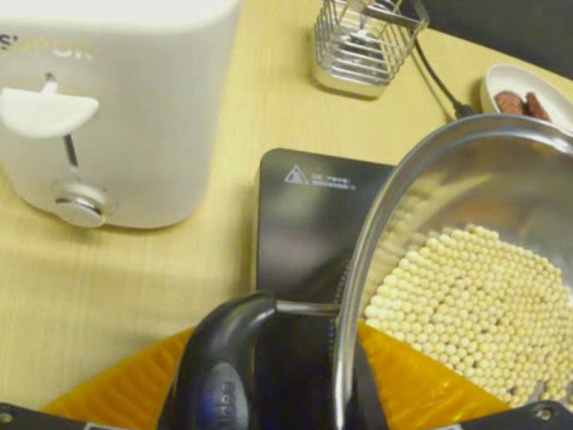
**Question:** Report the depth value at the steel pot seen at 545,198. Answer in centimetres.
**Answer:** 21.2 cm

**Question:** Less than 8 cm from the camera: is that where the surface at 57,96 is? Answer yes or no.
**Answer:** no

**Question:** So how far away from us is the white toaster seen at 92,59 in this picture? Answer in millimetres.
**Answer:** 117 mm

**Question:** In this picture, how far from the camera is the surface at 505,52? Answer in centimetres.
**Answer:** 55.8 cm

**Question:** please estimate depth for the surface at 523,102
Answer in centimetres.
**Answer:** 41.7 cm

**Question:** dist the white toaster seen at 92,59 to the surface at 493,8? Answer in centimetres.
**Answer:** 60.5 cm

